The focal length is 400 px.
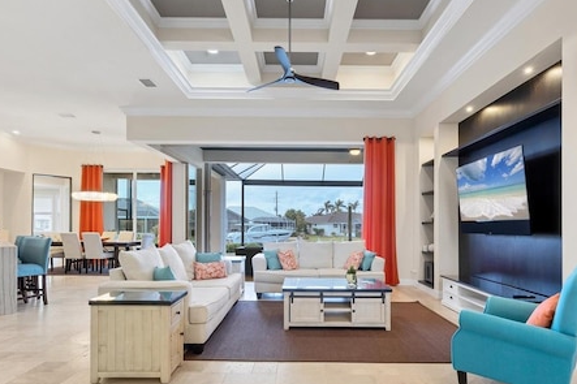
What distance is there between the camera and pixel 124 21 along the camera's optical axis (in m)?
4.30

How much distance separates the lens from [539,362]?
2187mm

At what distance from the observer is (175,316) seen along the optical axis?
302 cm

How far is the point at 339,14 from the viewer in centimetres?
444

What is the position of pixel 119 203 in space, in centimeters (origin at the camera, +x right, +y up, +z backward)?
(-473, -35, -1128)

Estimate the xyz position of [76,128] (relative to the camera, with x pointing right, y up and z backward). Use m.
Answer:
(-4.63, 1.37, -8.96)

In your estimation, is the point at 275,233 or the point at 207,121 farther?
the point at 275,233

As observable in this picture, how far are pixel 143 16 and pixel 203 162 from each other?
540 cm

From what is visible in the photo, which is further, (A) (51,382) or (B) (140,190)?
(B) (140,190)

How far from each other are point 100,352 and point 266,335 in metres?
1.67

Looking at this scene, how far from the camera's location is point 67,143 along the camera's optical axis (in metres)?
10.6

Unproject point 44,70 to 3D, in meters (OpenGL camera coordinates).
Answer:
(-3.34, 1.64, -5.69)

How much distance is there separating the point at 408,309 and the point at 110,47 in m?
4.91

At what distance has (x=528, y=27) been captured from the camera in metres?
3.86

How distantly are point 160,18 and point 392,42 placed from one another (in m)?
2.84

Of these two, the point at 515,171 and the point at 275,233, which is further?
the point at 275,233

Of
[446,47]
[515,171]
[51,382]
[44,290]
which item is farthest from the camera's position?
[44,290]

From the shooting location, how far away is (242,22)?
458 cm

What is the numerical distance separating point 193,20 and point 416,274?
526 cm

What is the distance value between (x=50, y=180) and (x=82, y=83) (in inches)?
237

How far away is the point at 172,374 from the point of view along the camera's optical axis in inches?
116

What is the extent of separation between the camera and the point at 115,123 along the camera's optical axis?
8.48 meters

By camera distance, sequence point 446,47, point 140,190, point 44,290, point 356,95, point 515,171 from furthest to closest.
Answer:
point 140,190
point 356,95
point 44,290
point 446,47
point 515,171
